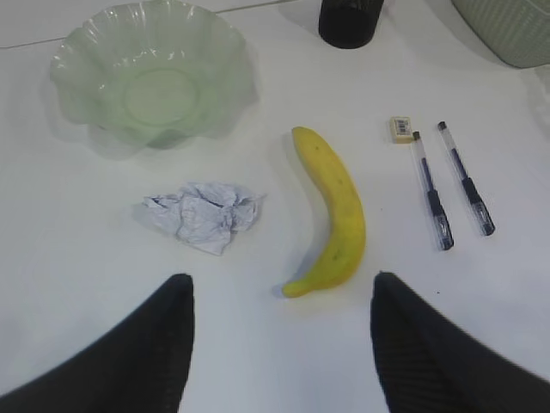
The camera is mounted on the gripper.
By how much, and which way, is the banana located at [334, 213] off to the side of the gripper? Reply in plain English.
=> The lateral move that lines the hand up with the banana located at [334, 213] is 5.5 centimetres right.
Along the approach direction, how far must the gripper still advance to reach the banana located at [334, 213]? Reply in plain English.
=> For the fingertips to be even with the banana located at [334, 213], the arm must advance 28.4 centimetres.
